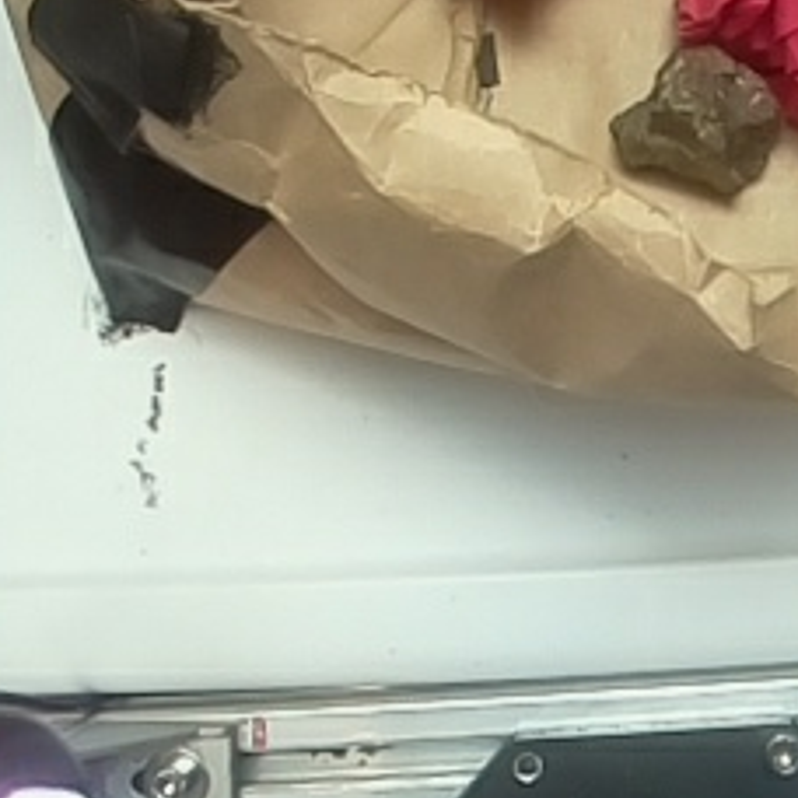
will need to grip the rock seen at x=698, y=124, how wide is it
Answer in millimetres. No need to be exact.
34
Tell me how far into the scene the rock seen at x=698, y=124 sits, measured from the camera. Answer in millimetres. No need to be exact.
278
